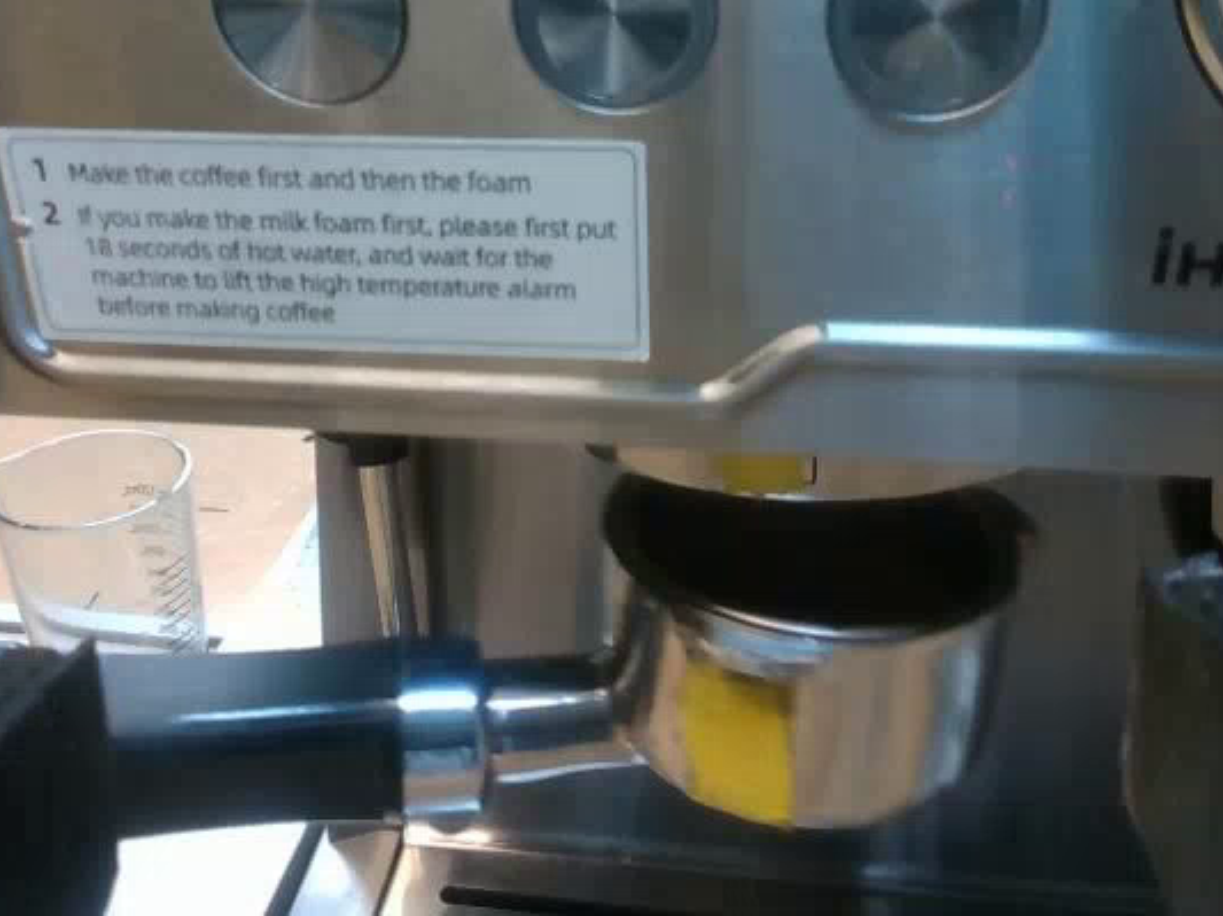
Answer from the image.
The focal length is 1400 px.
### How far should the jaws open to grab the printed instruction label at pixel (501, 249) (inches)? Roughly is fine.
1 in

